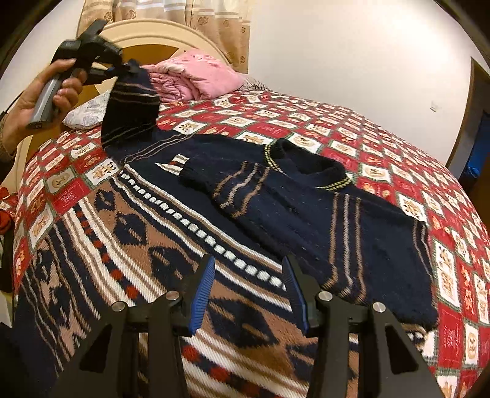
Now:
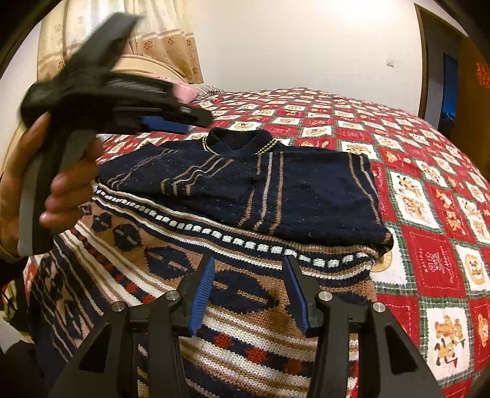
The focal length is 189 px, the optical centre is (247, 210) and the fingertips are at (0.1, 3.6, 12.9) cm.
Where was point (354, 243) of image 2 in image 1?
[416, 323]
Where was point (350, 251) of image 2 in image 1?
[410, 329]
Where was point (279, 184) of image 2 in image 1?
[357, 240]
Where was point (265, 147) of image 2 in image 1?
[338, 183]
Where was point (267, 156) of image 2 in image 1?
[343, 198]
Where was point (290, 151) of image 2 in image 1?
[367, 200]
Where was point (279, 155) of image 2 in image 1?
[355, 201]
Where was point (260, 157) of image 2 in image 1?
[336, 197]
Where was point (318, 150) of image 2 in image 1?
[385, 204]
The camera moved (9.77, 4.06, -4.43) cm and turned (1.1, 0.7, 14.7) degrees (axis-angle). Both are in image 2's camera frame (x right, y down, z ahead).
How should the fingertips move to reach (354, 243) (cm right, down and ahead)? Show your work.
Same point in image 1: (416, 323)
Lens distortion: too large to triangulate
Estimated depth ~ 14.9 cm
Right of the camera ~ 9.7 cm
Down from the camera ~ 2.9 cm
From the fingertips = (right, down, depth) - fingertips = (9.7, 2.9, 14.9) - (0.1, 3.6, 12.9) = (9.6, -0.7, 2.0) cm
Between the fingers? no
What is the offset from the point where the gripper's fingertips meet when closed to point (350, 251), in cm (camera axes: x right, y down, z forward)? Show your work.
Same point in image 1: (410, 329)
Lens distortion: too large to triangulate
Estimated depth ~ 14.8 cm
Right of the camera ~ 9.3 cm
Down from the camera ~ 3.7 cm
From the fingertips = (right, down, depth) - fingertips = (9.3, 3.7, 14.8) - (0.1, 3.6, 12.9) = (9.2, 0.1, 1.9) cm
Between the fingers? no
